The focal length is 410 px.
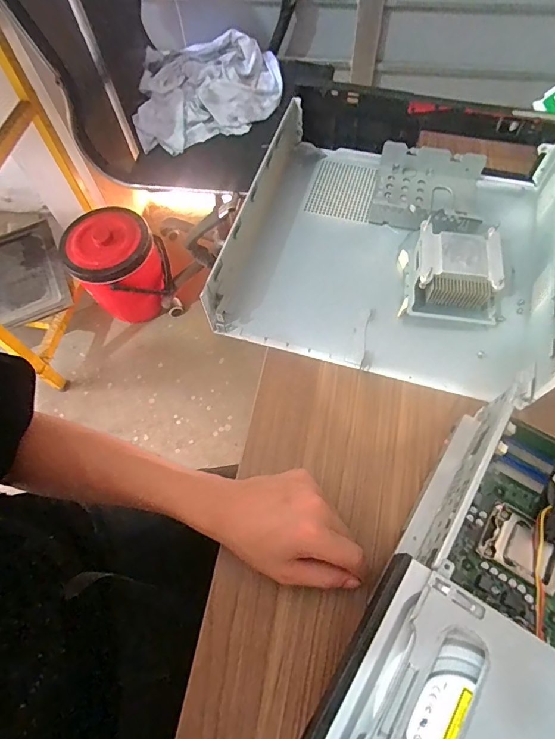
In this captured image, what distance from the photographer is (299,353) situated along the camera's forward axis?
0.44m

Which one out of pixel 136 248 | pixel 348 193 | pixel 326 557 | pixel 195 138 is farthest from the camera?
pixel 136 248

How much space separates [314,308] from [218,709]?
36.9cm

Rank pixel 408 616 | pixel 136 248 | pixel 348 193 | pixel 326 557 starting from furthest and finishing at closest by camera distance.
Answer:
pixel 136 248, pixel 348 193, pixel 326 557, pixel 408 616

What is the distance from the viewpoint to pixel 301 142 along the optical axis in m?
0.57

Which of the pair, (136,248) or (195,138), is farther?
(136,248)

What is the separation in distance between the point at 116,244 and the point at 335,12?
795mm

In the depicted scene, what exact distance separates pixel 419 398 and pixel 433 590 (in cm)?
19.1

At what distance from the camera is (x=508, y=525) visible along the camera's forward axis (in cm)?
35.2

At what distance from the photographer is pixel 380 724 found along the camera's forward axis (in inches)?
9.66

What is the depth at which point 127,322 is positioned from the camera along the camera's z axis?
1.27 meters

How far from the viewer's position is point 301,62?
1.12 metres

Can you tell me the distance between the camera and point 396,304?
0.47 meters

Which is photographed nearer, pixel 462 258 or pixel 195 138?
pixel 462 258

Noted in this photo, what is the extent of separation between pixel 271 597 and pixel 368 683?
0.360 feet

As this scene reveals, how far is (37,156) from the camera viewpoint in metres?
1.18

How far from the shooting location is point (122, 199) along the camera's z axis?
1.31 meters

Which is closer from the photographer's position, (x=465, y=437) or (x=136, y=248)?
(x=465, y=437)

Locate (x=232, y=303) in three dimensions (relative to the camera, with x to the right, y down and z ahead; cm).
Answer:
(-5.1, -7.4, 46.8)

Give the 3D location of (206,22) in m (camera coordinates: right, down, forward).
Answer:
(-0.176, -0.859, 1.026)

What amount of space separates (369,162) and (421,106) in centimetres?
8.5

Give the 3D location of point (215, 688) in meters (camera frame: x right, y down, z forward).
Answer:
(-0.048, 0.247, 0.321)

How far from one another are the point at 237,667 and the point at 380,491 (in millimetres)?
184
